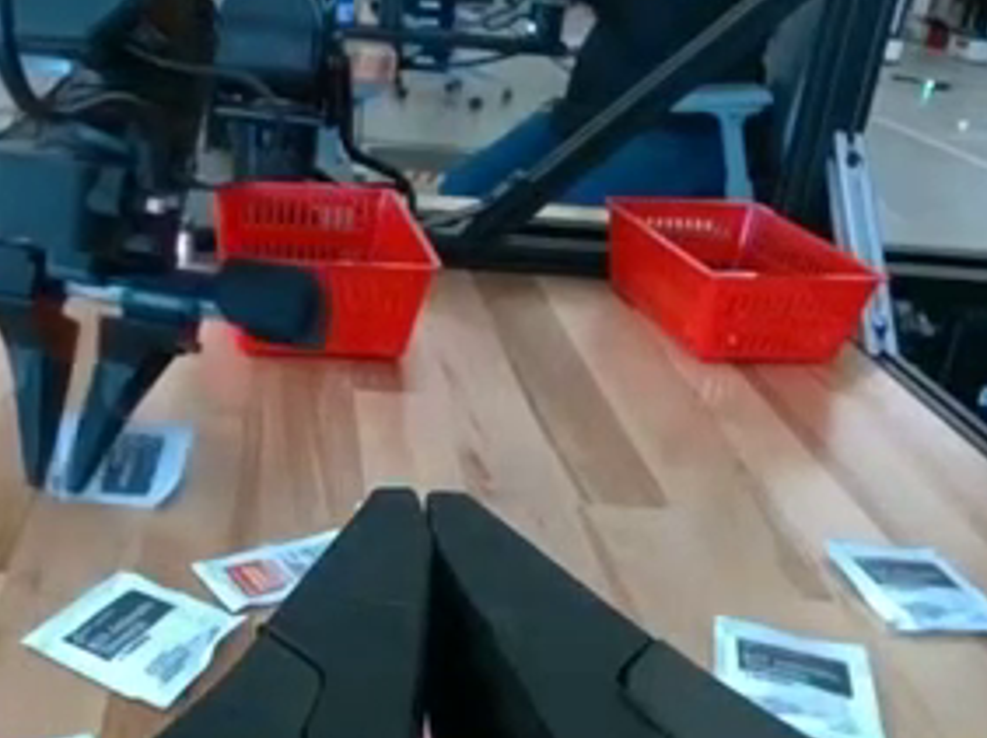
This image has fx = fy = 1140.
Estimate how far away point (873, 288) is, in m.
0.644
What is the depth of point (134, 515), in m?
0.453
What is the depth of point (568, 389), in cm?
59.9
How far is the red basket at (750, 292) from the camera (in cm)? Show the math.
Actual size ≈ 16.0 cm
Edges: (610, 275), (873, 287)
Size in the image = √((873 - 610)² + (287 - 275)²) = 263 px
Depth = focal length · actual size / size in the image = 1140 · 16.0 / 263 = 69.4 cm
